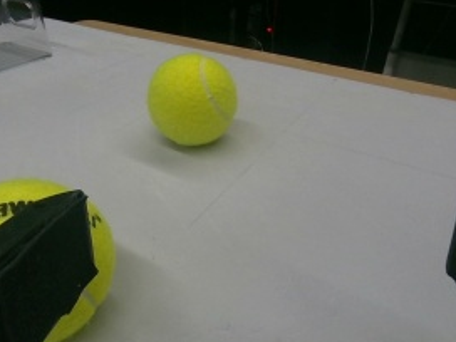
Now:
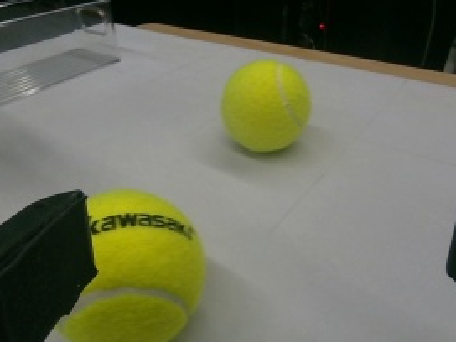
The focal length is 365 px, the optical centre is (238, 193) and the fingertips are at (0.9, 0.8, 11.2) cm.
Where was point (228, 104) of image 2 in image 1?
[153, 98]
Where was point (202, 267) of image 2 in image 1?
[109, 256]
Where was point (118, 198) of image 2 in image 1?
[13, 185]
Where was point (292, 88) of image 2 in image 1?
[216, 81]
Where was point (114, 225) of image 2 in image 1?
[5, 213]
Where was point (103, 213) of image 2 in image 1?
out of view
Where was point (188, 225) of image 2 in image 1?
[93, 213]
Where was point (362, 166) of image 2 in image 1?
[288, 158]
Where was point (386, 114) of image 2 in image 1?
[314, 110]
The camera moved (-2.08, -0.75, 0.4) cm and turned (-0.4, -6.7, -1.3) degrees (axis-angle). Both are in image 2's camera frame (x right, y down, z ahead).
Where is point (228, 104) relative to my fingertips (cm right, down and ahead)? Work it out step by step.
In image 1: (153, 98)
Lens distortion: small
Corrected for the turn = (153, 98) rotated by (0.4, 6.7, 1.3) degrees = (199, 96)
Disparity in x = 199 - 228 = -29 px
Pixels from centre = 199 - 238 = -39 px
Depth = (focal length × move right - pixels from centre × move ahead) / disparity = (365 × (-2.08) - (-39) × 0.4) / (-29) = (-759.2 - (-15.6)) / (-29) = -743.6 / (-29) = 25.6 cm
Right of the camera = (x - centre x) × depth / focal length = (228 - 238) × 25.6 / 365 = -0.7 cm
Down from the camera = (y - centre y) × depth / focal length = (104 - 193) × 25.6 / 365 = -6.2 cm
From the fingertips = (right, down, depth) - fingertips = (-0.7, -6.2, 25.6) - (0.9, 0.8, 11.2) = (-1.6, -7.0, 14.4) cm
Between the fingers? no
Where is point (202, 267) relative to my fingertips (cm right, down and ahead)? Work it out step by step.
In image 1: (109, 256)
Lens distortion: small
Corrected for the turn = (109, 256) rotated by (0.4, 6.7, 1.3) degrees = (154, 249)
Disparity in x = 154 - 202 = -48 px
Pixels from centre = 154 - 238 = -84 px
Depth = (focal length × move right - pixels from centre × move ahead) / disparity = (365 × (-2.08) - (-84) × 0.4) / (-48) = (-759.2 - (-33.6)) / (-48) = -725.6 / (-48) = 15.1 cm
Right of the camera = (x - centre x) × depth / focal length = (202 - 238) × 15.1 / 365 = -1.5 cm
Down from the camera = (y - centre y) × depth / focal length = (267 - 193) × 15.1 / 365 = 3.1 cm
From the fingertips = (right, down, depth) - fingertips = (-1.5, 3.1, 15.1) - (0.9, 0.8, 11.2) = (-2.4, 2.3, 3.9) cm
Between the fingers? no
